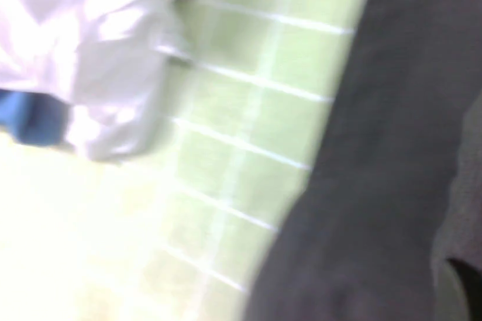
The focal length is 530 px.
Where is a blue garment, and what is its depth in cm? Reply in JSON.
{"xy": [32, 114], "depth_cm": 37.4}
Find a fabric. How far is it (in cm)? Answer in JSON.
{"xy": [468, 0], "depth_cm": 24.1}
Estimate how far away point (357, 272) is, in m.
0.264
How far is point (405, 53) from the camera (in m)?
0.254
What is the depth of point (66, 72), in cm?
33.0
